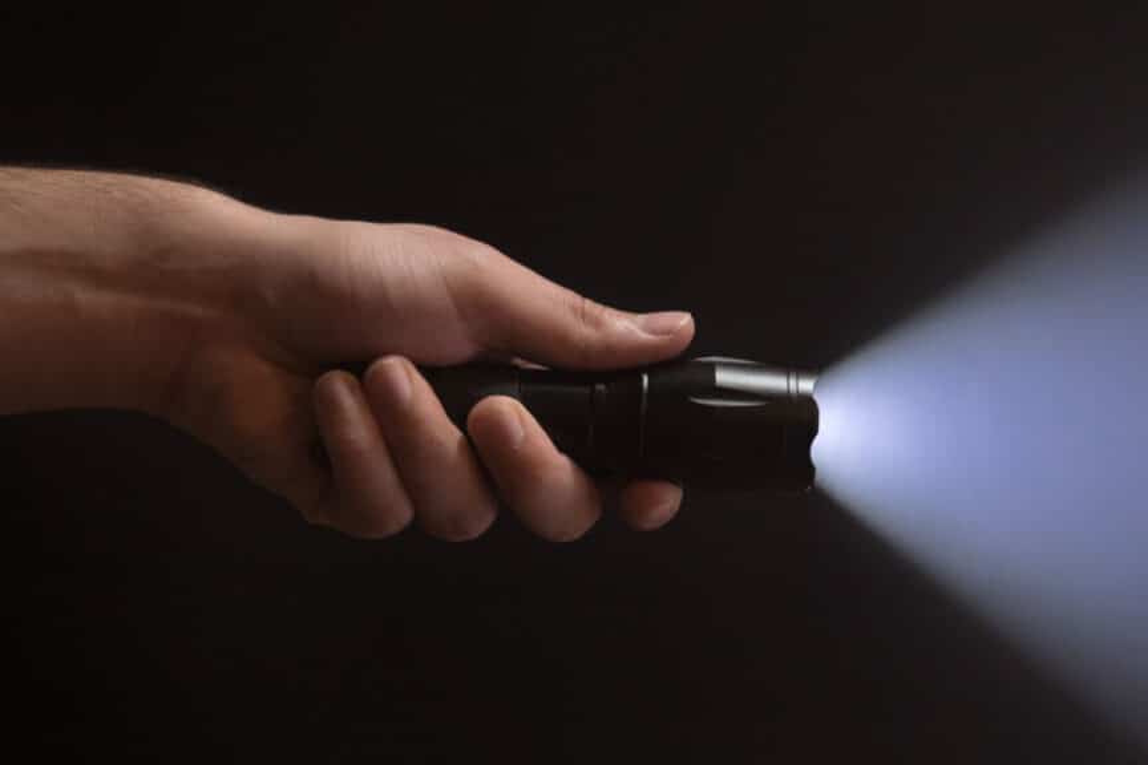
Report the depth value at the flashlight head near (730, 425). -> 45.4 cm
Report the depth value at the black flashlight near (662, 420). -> 46.1 cm
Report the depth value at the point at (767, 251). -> 60.2 cm
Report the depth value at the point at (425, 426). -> 47.0 cm
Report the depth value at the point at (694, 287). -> 60.6 cm
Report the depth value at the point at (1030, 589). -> 59.9 cm
